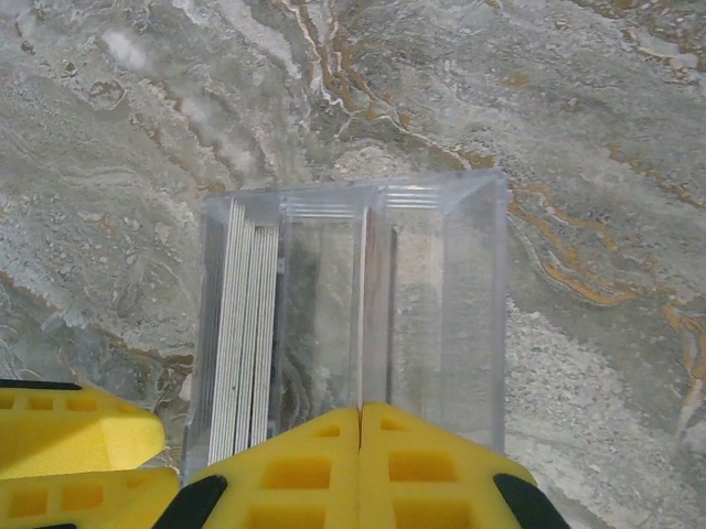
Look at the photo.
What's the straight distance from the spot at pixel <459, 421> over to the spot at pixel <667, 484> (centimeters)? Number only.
7.3
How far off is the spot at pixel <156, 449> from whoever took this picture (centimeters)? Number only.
16.7
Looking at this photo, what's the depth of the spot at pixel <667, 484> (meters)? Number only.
0.150
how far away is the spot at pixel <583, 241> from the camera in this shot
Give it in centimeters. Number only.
16.6
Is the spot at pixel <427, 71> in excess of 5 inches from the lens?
Yes.
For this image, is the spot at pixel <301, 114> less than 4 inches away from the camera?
No.
